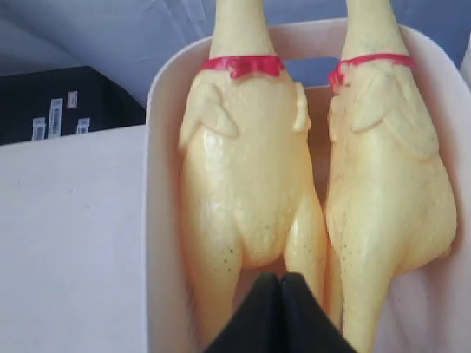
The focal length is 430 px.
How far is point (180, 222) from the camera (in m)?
0.24
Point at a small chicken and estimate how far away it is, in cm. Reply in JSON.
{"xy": [390, 203], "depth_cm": 22.2}
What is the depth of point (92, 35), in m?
0.54
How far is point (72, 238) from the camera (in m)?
0.36
